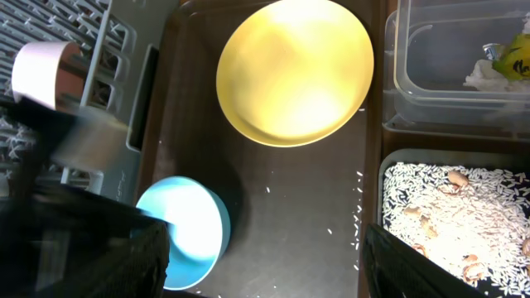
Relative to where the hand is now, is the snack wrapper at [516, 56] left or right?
right
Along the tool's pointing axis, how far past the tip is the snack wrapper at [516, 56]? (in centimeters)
15.7
